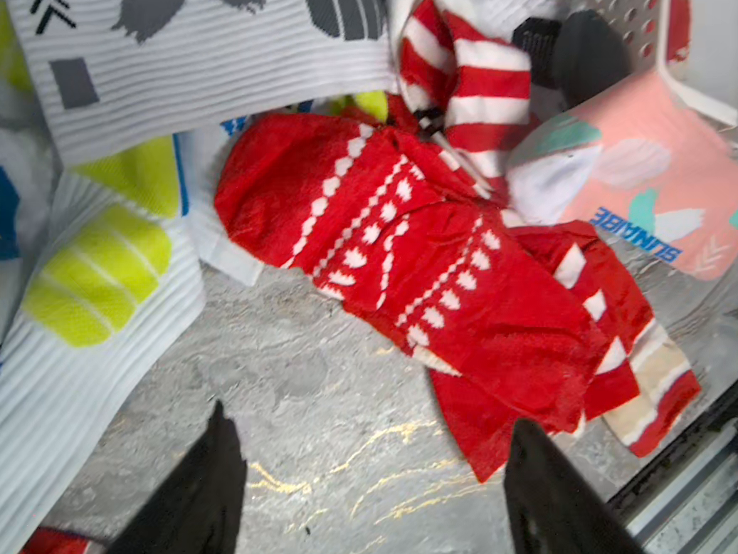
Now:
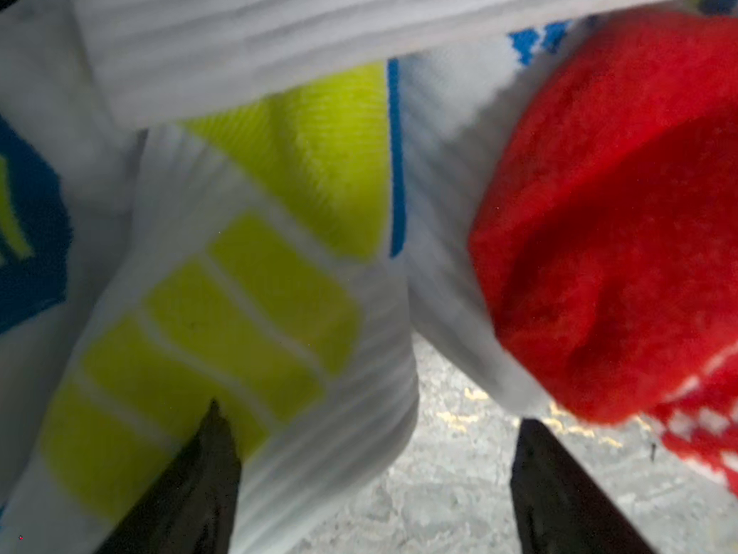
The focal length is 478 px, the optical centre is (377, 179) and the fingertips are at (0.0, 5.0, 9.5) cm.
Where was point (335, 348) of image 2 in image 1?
[160, 260]
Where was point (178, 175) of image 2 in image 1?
[80, 192]
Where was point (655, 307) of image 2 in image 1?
[280, 209]
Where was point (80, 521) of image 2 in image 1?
[52, 339]
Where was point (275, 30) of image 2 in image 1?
[127, 126]
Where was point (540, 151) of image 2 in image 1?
[237, 164]
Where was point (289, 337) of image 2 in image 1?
[141, 253]
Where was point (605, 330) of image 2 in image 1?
[266, 223]
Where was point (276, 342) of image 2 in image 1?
[135, 257]
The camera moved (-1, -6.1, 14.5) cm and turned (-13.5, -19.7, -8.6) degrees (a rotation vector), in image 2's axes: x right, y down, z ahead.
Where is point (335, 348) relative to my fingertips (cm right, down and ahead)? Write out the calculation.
Match in image 1: (160, 260)
Lens distortion: small
Corrected for the turn = (160, 260) rotated by (13.5, 19.7, 8.6) degrees = (338, 125)
Parallax in y = 125 - 348 = -223 px
Pixels from centre = 125 - 179 = -54 px
Depth = (focal length * move down - pixels from centre * move ahead) / parallax = (478 * (-6.1) - (-54) * 14.5) / (-223) = (-2915.8 - (-783)) / (-223) = -2132.8 / (-223) = 9.6 cm
Right of the camera ≈ -0.8 cm
Down from the camera ≈ 3.2 cm
From the fingertips = (right, down, depth) - fingertips = (-0.8, 3.2, 9.6) - (0.0, 5.0, 9.5) = (-0.8, -1.8, 0.1) cm
Would closing now pinch that exact spot? maybe
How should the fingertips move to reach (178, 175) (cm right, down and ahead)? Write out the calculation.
Match in image 1: (80, 192)
Lens distortion: small
Corrected for the turn = (80, 192) rotated by (13.5, 19.7, 8.6) degrees = (278, 54)
Parallax in y = 54 - 175 = -121 px
Pixels from centre = 54 - 179 = -125 px
Depth = (focal length * move down - pixels from centre * move ahead) / parallax = (478 * (-6.1) - (-125) * 14.5) / (-121) = (-2915.8 - (-1812.5)) / (-121) = -1103.3 / (-121) = 9.1 cm
Right of the camera = (x - centre x) * depth / focal length = (178 - 377) * 9.1 / 478 = -3.8 cm
Down from the camera = (y - centre y) * depth / focal length = (175 - 179) * 9.1 / 478 = -0.1 cm
From the fingertips = (right, down, depth) - fingertips = (-3.8, -0.1, 9.1) - (0.0, 5.0, 9.5) = (-3.8, -5.1, -0.4) cm
Would closing now pinch that exact spot? no
